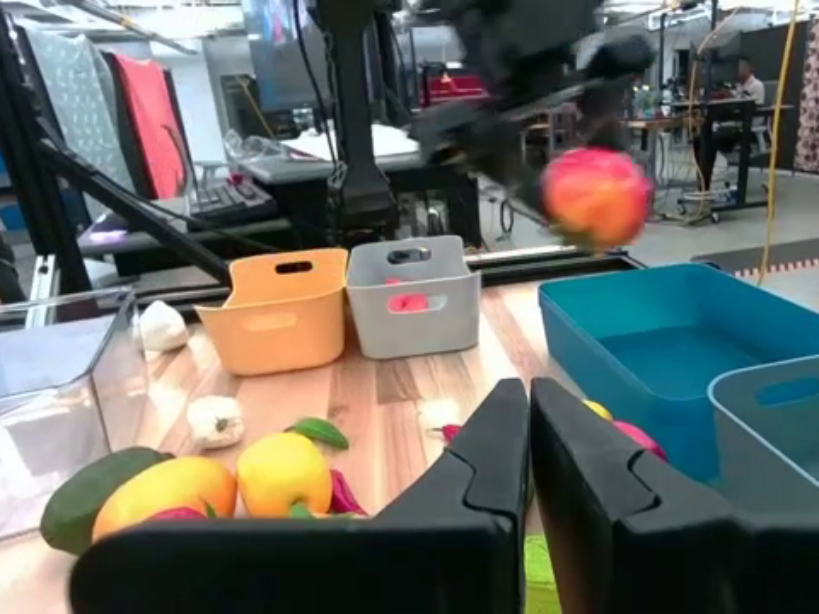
### Homework: in the wrist camera image, how far above or below the gripper axis is the green vegetable at (75,503)? Use a full sentence.
In the gripper's frame, the green vegetable at (75,503) sits relative to its pointing line, up or down, at 15.4 cm down.

### Is the green vegetable at (75,503) leftward or rightward of the gripper? Use a full sentence.
The green vegetable at (75,503) is positioned to the gripper's left.

### The green vegetable at (75,503): how far in front of the fingers, along the direction the hand points? Use a full sentence.
The forward distance from the fingertips along the gripper's pointing direction to the green vegetable at (75,503) is 15.4 cm.

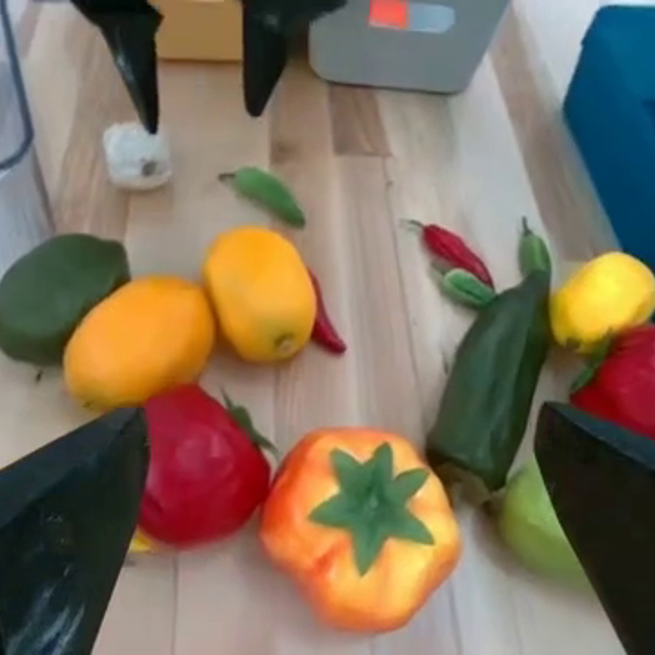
### Homework: in the wrist camera image, how far above or below the gripper axis is the orange pepper? Use a full sentence.
In the gripper's frame, the orange pepper sits relative to its pointing line, up or down, at 9.0 cm down.

### Is the orange pepper leftward or rightward of the gripper? Use a full sentence.
The orange pepper is positioned to the gripper's right.

### The dark green cucumber at (486,403): how far in front of the fingers, along the direction the hand points? Use a full sentence.
The forward distance from the fingertips along the gripper's pointing direction to the dark green cucumber at (486,403) is 15.5 cm.

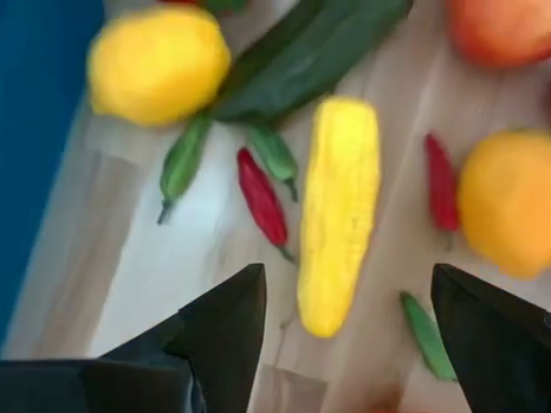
### Homework: in the wrist camera image, how far above or below the gripper axis is the yellow corn cob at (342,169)? Use a full sentence.
In the gripper's frame, the yellow corn cob sits relative to its pointing line, up or down, at 1.5 cm up.

### Is the red chili at (266,211) leftward or rightward of the gripper? Use a full sentence.
The red chili at (266,211) is positioned to the gripper's left.

### The yellow corn cob: how far in front of the fingers, along the direction the hand points? Use a full sentence.
The forward distance from the fingertips along the gripper's pointing direction to the yellow corn cob is 8.1 cm.

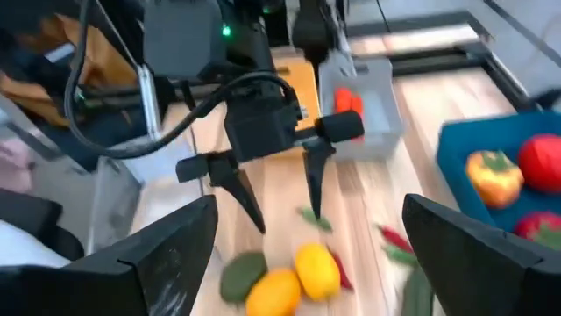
### Homework: in the wrist camera image, how far above or below the gripper axis is the red pepper at (392,237)? Use a full sentence.
In the gripper's frame, the red pepper at (392,237) sits relative to its pointing line, up or down, at 19.7 cm down.

### Is the green fruit at (244,271) leftward or rightward of the gripper? Use a full sentence.
The green fruit at (244,271) is positioned to the gripper's left.

### The orange fruit at (273,298): how far in front of the fingers, along the direction the hand points? Use a full sentence.
The forward distance from the fingertips along the gripper's pointing direction to the orange fruit at (273,298) is 17.0 cm.

